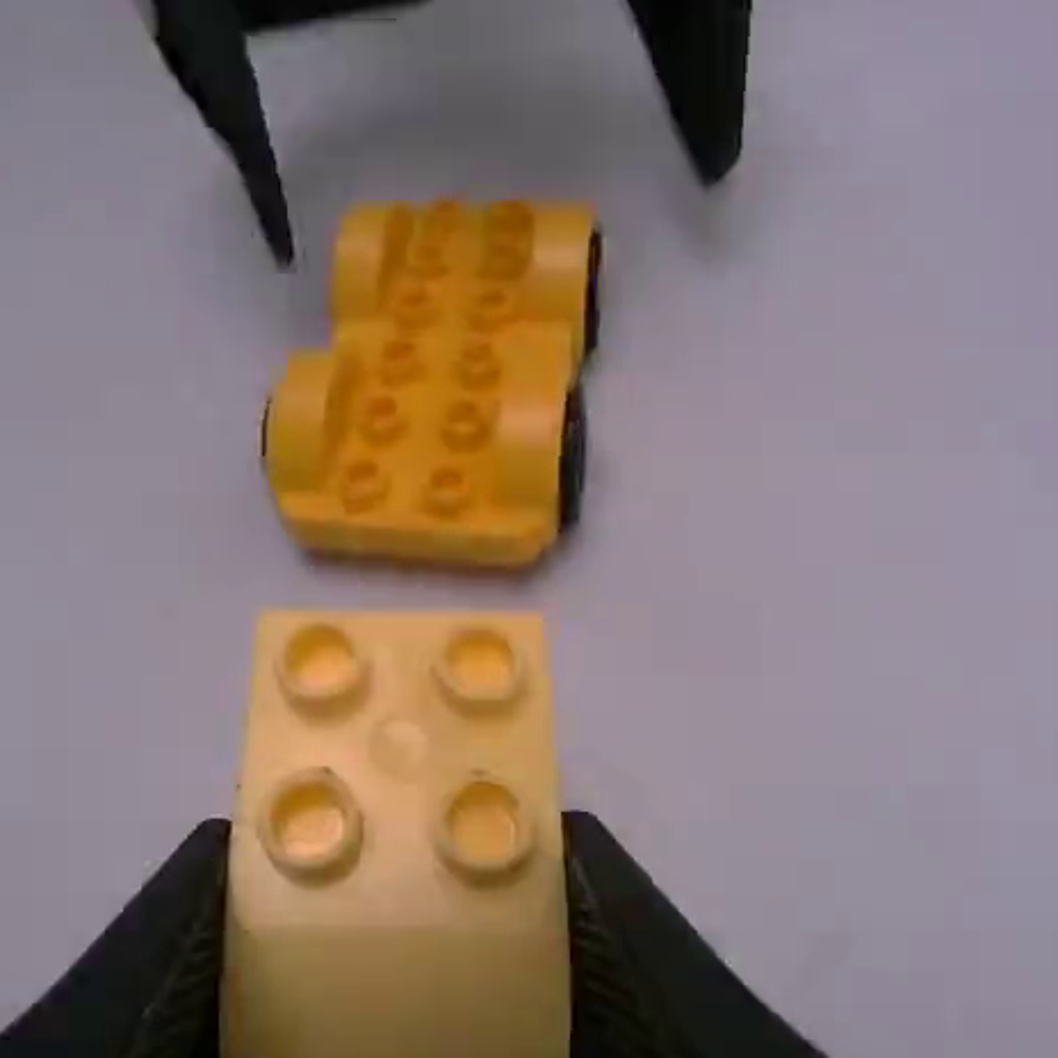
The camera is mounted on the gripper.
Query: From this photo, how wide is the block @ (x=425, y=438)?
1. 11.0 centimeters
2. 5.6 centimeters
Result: 2. 5.6 centimeters
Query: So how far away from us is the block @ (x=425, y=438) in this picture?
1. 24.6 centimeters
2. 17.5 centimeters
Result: 2. 17.5 centimeters
